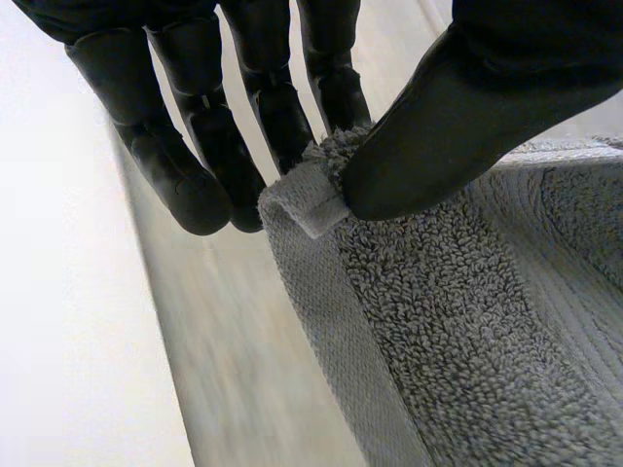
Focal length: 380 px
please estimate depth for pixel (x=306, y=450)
Around 51.9cm
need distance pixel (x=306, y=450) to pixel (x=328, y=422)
Around 4.9cm
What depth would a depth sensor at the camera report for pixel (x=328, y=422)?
Around 52.1cm
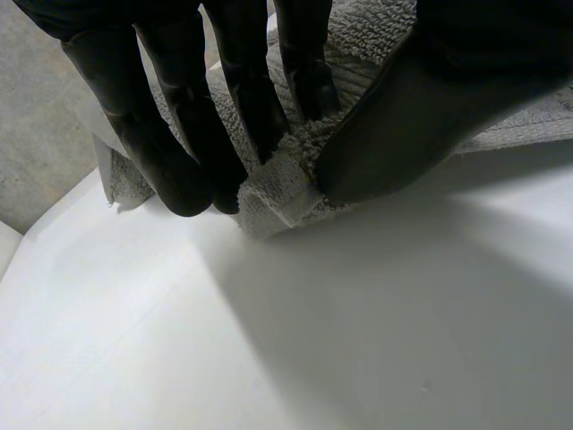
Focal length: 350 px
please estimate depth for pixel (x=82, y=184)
Around 60.1cm
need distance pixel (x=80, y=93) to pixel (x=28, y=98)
Around 7.5cm
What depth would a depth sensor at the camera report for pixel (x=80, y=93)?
Around 58.5cm
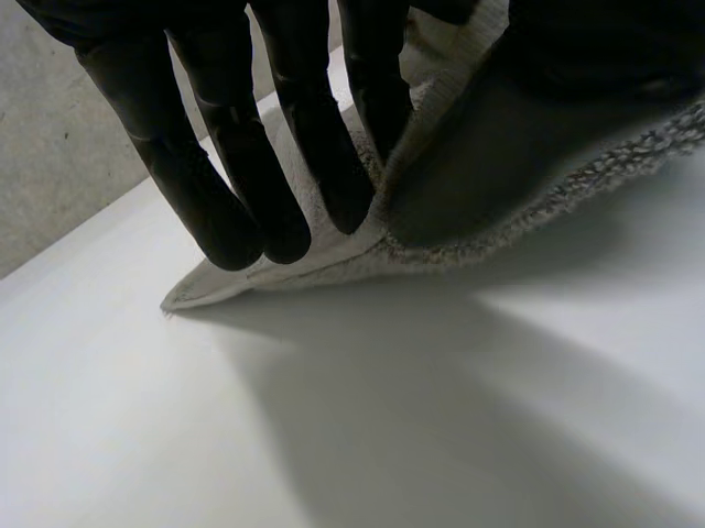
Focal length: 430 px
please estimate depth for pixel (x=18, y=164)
Around 54.3cm
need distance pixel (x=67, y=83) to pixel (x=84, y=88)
Around 1.8cm
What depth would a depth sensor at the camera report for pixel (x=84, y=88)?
Around 55.7cm
